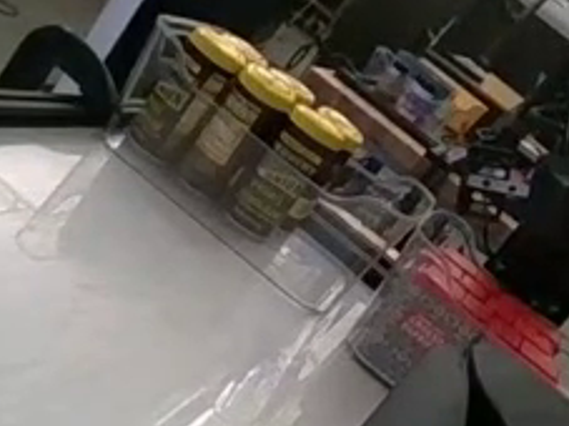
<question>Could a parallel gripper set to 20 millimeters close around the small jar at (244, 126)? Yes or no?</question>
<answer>no</answer>
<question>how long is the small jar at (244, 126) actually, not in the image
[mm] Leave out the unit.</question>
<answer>118</answer>
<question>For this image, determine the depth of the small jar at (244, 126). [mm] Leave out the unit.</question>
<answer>641</answer>
